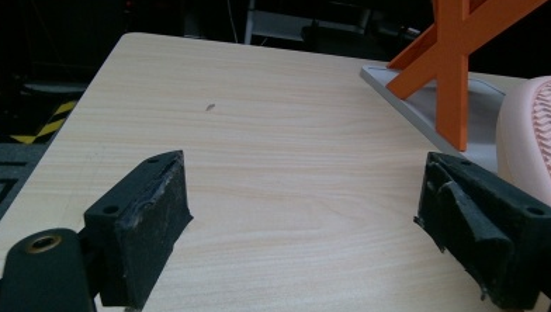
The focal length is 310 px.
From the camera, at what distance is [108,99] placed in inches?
10.95

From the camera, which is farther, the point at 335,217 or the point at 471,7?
the point at 471,7

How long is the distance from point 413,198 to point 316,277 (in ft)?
0.379

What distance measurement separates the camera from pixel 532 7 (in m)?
0.230

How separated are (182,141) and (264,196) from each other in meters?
0.085

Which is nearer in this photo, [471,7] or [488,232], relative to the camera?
[488,232]

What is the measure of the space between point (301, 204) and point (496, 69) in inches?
59.66

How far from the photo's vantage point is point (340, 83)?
1.365ft

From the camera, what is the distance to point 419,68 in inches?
13.08

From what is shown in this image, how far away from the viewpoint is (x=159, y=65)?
35.8cm

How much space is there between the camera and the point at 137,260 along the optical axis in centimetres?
6.9

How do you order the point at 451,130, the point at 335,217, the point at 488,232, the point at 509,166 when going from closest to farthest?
1. the point at 488,232
2. the point at 509,166
3. the point at 335,217
4. the point at 451,130

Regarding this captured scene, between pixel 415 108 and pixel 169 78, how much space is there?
11.23 inches

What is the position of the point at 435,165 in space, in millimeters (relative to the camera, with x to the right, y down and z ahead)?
(47, 3, 89)

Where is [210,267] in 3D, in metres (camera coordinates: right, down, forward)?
(-0.034, 0.058, 0.159)

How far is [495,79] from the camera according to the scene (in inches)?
23.65

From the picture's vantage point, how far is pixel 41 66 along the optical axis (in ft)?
4.362

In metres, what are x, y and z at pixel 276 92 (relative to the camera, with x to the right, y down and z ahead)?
(0.001, -0.074, 0.354)

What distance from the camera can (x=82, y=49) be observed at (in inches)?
52.32

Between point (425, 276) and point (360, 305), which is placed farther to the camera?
point (425, 276)

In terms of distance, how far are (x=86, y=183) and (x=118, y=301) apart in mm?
149

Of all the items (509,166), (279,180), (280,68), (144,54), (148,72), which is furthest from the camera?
(280,68)

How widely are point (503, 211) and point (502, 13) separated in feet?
0.860
